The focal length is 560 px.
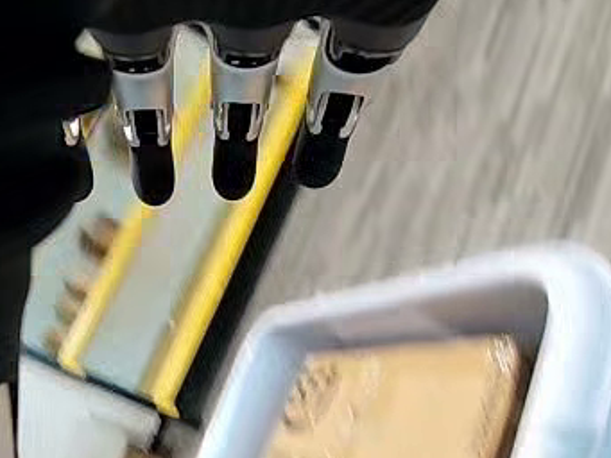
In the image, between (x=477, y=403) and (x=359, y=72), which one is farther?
(x=477, y=403)

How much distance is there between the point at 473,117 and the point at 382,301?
976 mm

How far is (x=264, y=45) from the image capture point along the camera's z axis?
5.01 inches

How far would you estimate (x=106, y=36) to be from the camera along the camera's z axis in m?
0.11

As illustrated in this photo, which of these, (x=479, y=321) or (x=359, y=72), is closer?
(x=359, y=72)

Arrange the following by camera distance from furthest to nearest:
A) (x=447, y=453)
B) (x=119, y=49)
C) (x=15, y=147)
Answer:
(x=447, y=453), (x=119, y=49), (x=15, y=147)

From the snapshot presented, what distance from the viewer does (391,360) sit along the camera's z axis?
41.5cm

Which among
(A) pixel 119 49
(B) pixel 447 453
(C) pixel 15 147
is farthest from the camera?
(B) pixel 447 453

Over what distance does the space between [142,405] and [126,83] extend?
1.60 m

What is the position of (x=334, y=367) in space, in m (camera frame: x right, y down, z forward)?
(0.023, 0.115, 0.469)

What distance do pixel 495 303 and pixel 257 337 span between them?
0.27 metres

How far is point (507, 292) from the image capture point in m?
0.32

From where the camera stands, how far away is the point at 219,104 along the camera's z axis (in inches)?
6.24

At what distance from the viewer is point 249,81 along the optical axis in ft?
0.49

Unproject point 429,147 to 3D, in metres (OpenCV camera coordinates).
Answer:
(0.272, -0.180, 1.384)

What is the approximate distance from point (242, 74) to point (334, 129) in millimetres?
30

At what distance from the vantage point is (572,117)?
1.05 metres

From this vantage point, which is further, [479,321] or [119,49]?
[479,321]

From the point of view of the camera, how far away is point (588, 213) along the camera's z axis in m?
0.92

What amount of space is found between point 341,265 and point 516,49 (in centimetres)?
58.3

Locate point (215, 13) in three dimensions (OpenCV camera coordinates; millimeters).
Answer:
(-13, -31, 83)

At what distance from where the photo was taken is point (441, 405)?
1.165 ft

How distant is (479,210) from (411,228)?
18.0cm
